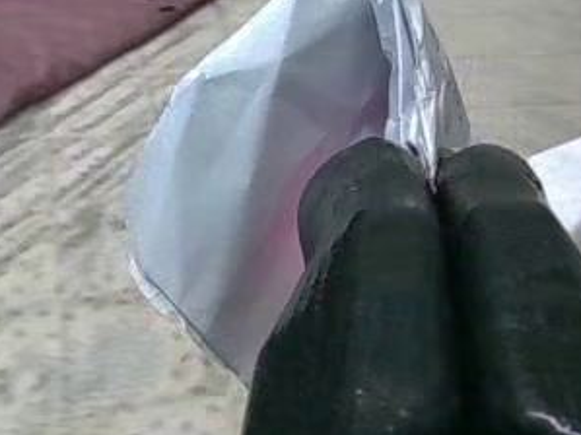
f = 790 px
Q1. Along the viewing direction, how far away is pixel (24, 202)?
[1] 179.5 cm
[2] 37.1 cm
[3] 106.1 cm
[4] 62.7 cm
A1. 4

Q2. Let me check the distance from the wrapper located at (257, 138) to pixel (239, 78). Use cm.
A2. 0.9 cm

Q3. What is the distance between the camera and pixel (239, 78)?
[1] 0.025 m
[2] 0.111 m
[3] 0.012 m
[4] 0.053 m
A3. 2

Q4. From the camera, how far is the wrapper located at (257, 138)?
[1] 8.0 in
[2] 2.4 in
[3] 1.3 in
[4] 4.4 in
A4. 4

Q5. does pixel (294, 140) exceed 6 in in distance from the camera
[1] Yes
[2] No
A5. 2

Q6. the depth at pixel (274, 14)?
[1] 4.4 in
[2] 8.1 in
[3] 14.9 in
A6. 1

